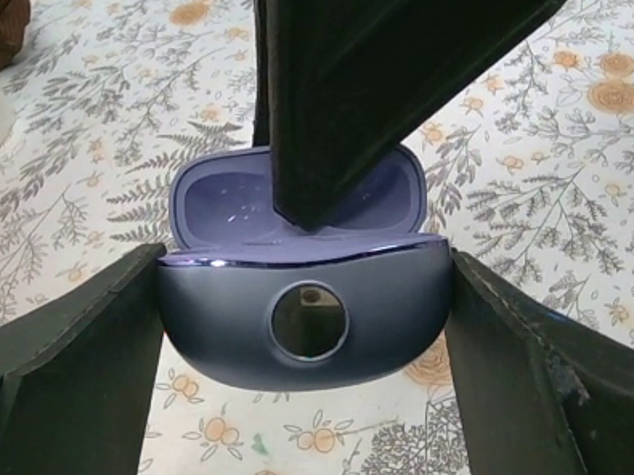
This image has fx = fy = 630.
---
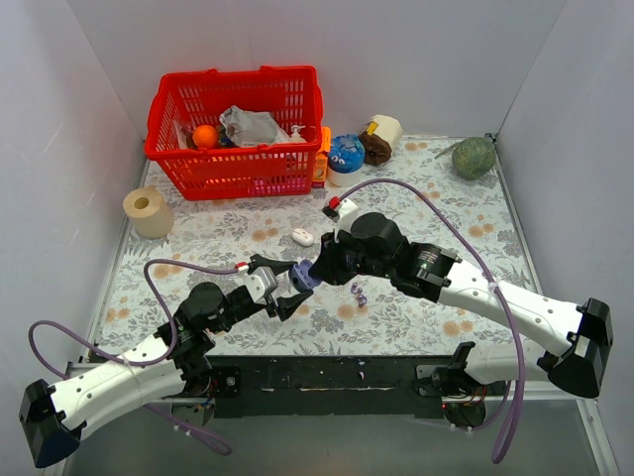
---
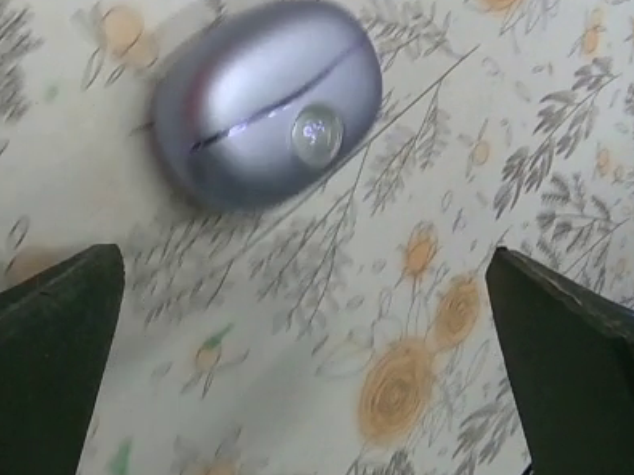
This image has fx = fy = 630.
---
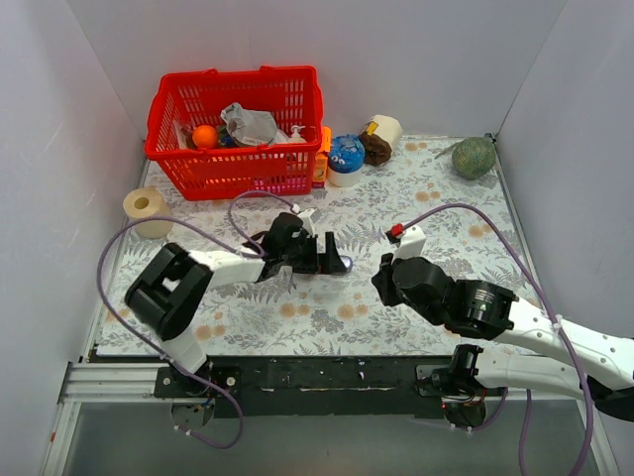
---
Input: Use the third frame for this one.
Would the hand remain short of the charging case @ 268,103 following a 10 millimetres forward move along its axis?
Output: yes
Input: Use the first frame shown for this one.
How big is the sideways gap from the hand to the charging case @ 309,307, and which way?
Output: 1 millimetre right
